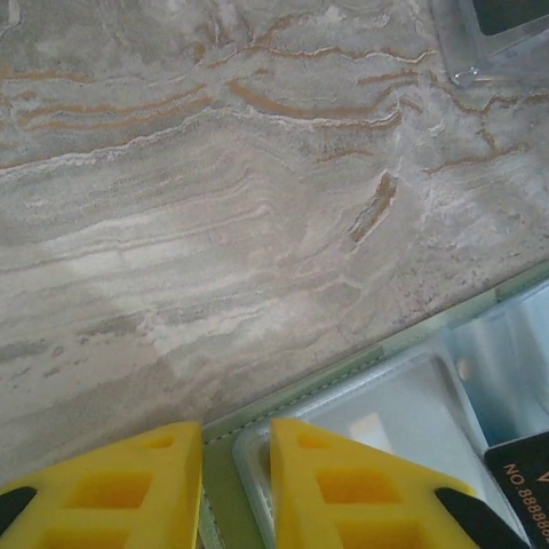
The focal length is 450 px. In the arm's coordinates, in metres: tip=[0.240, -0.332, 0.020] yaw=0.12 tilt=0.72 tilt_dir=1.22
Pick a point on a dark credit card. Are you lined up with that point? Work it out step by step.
Dark credit card: pixel (540, 469)
Where the gripper would land, going straight down: (223, 438)
Offset right in the picture ≈ 0.075 m
Offset up in the picture ≈ -0.010 m
Picture right, in the arm's axes = (cos(yaw), sin(yaw)) = (cos(0.12), sin(0.12)) = (0.993, 0.120)
Picture up, in the arm's axes = (-sin(yaw), cos(yaw)) = (-0.120, 0.993)
Move = offset right × picture right + offset up × picture up = 0.075 × (0.993, 0.120) + (-0.010) × (-0.120, 0.993) = (0.076, -0.001) m
Goal = tip + move = (0.240, -0.332) + (0.076, -0.001) = (0.316, -0.333) m
Distance to move = √(0.076² + (-0.001)²) = 0.076 m
Lined up (within 0.02 m)? 0.076 ≥ 0.02, so no
